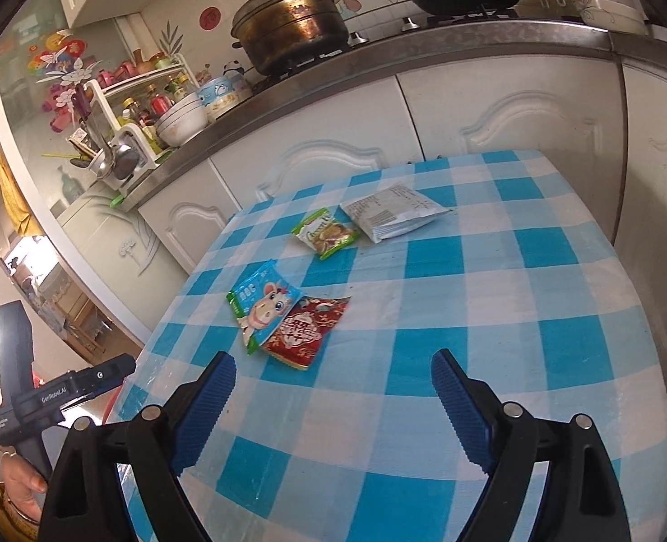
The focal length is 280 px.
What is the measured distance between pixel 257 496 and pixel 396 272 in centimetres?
22.7

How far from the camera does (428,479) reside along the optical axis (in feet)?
0.398

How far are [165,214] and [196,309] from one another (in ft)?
1.629

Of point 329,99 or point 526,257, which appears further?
point 329,99

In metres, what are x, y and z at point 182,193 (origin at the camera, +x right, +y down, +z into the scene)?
(-0.385, -0.201, 0.617)

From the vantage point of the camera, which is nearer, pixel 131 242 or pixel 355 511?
pixel 355 511

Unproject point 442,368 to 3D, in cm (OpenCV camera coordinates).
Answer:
(4.2, 3.8, 9.8)

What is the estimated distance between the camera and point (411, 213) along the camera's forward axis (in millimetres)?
280

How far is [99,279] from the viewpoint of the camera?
62.1 centimetres

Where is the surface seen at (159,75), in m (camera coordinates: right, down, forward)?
(-0.567, -0.643, 0.602)

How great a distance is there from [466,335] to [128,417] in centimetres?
39.0

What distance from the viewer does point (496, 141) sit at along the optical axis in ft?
1.169

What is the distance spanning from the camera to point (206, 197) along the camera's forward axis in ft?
2.002

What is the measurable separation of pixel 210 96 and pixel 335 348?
716 mm

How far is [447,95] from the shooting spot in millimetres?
335

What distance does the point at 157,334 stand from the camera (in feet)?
1.166

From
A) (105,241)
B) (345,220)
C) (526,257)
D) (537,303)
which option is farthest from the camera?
(105,241)

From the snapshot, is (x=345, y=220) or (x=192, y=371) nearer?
(x=192, y=371)

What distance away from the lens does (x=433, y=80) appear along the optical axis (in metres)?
0.324

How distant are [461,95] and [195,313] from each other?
0.505 m

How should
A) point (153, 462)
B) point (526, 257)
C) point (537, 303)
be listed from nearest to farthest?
point (153, 462)
point (537, 303)
point (526, 257)

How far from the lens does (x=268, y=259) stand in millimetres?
372

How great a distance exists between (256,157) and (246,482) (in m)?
0.525
